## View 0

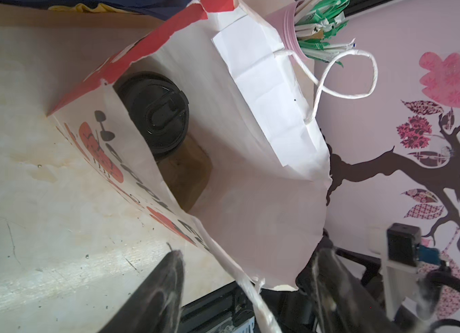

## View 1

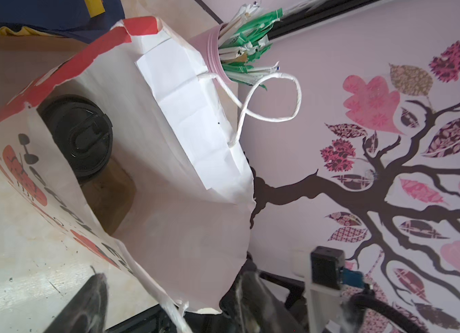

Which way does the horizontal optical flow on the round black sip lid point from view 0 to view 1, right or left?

left

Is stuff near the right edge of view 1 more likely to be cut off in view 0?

yes

